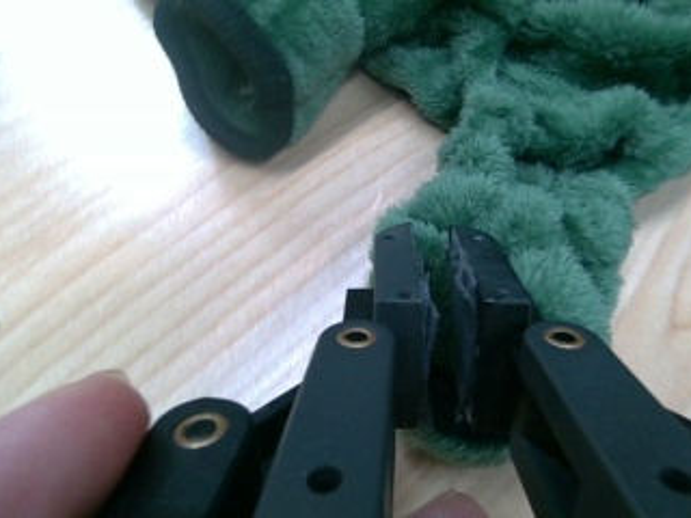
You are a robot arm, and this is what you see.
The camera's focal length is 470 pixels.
<question>How far is pixel (128, 31) from me, looking through this camera?</question>
<answer>0.185 m.</answer>
<question>Which is farther out, the fleece at pixel (553, 119) or pixel (407, 428)?</question>
<answer>The fleece at pixel (553, 119).</answer>
<question>For this image, determine the depth of the dark-lined cuff at pixel (234, 70).</question>
<answer>0.136 m.</answer>
<question>What is the depth value of pixel (232, 277)?</question>
<answer>0.124 m.</answer>
<question>How far away does pixel (685, 253) sit from the point where this was shot?</question>
<answer>0.126 m.</answer>
<question>Tell me the distance from the camera to pixel (29, 273).</question>
<answer>0.126 m.</answer>
